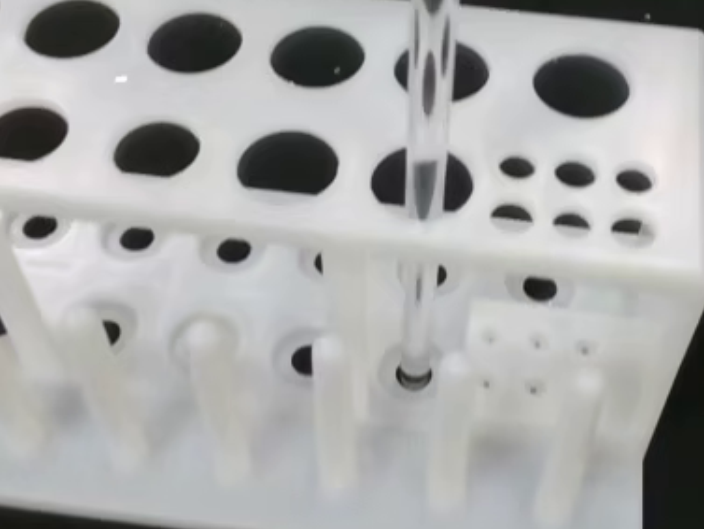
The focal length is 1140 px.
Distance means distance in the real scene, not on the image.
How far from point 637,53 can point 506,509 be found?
11.5 centimetres

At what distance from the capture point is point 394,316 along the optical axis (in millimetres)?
311

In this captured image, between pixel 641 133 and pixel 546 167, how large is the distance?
0.075 feet

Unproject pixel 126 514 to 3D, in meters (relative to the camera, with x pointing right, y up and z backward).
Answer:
(-0.055, -0.061, -0.287)

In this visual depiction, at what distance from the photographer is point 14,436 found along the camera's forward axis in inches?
11.39

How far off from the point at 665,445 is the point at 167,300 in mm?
140

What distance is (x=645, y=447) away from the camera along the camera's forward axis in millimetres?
283

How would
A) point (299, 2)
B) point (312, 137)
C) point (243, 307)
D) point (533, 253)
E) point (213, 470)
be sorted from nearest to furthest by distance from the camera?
point (533, 253), point (312, 137), point (299, 2), point (213, 470), point (243, 307)

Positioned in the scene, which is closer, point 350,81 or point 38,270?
point 350,81

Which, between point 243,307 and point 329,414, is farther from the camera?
point 243,307

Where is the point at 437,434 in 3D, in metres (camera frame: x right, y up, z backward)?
(0.019, -0.038, -0.257)

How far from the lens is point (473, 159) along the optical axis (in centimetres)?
23.9

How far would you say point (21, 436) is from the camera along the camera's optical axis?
0.29 metres

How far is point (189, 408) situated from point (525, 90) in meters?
0.12

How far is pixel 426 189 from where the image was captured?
0.23 meters

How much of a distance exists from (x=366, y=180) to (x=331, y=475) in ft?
0.27

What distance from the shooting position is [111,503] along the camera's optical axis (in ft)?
0.95

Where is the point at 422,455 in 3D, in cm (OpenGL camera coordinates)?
(1.8, -4.8, -29.1)

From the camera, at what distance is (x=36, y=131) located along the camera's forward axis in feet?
1.17

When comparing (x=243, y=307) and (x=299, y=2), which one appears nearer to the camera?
(x=299, y=2)

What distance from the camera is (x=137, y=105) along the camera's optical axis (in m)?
0.25

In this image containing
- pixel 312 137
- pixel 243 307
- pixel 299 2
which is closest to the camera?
pixel 312 137
